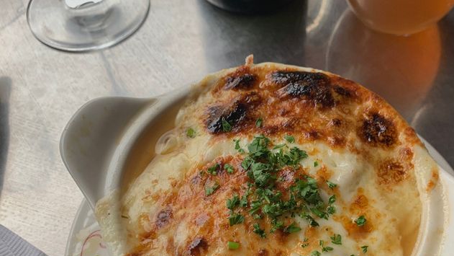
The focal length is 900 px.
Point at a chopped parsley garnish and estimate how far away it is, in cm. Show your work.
Pixel: (275, 195)
Edges: (239, 140), (314, 226)
Span in the image = sqrt((314 - 239)^2 + (226 - 140)^2) = 114 px
Physical span: about 4.7 cm
Distance = focal length * physical span / span in the image = 900 * 4.7 / 114 = 37.1 cm
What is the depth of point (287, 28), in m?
0.524
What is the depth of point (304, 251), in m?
0.359
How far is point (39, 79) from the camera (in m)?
0.507
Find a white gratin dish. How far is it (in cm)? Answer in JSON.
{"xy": [442, 210], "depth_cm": 36.1}
